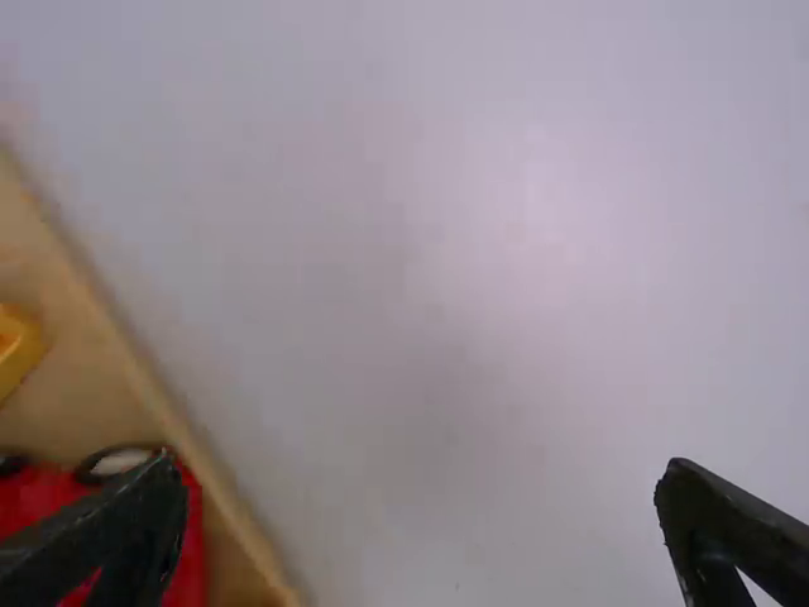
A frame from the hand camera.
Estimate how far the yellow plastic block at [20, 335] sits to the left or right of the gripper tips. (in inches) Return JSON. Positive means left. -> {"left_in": 5.1}
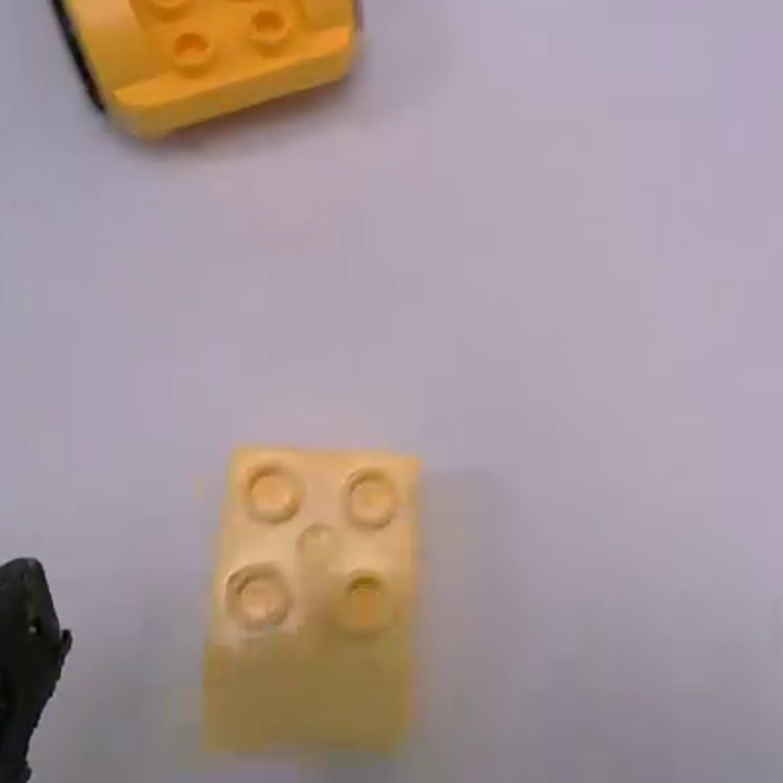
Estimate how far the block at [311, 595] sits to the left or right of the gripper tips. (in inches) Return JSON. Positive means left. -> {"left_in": 0.7}
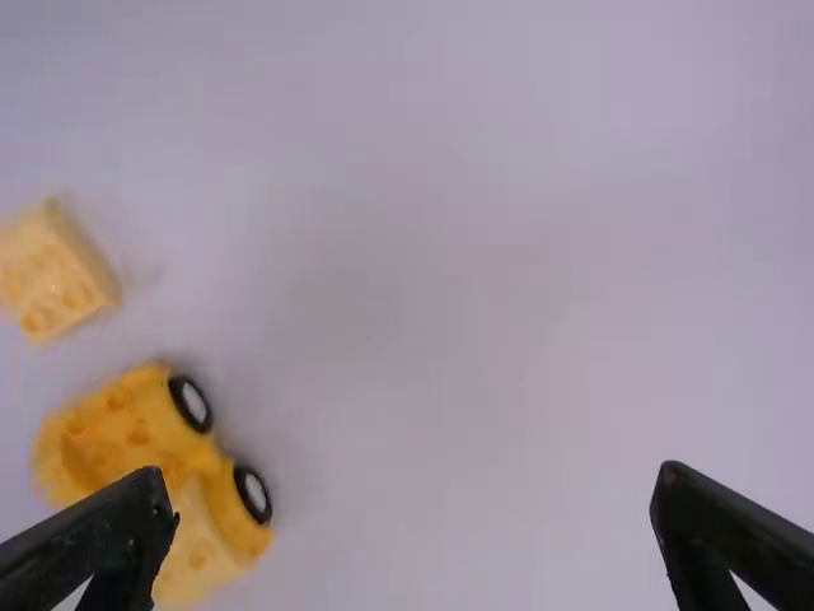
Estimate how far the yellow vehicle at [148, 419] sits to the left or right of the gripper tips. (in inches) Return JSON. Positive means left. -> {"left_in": 4.0}
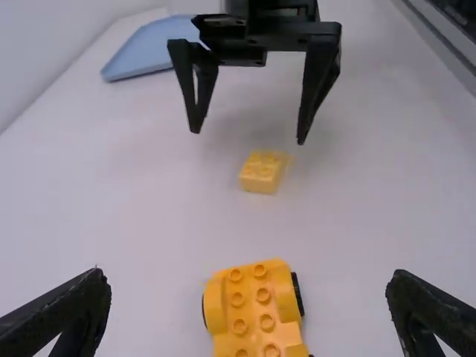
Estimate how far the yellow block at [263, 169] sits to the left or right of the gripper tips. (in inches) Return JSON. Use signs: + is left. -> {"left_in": -0.6}
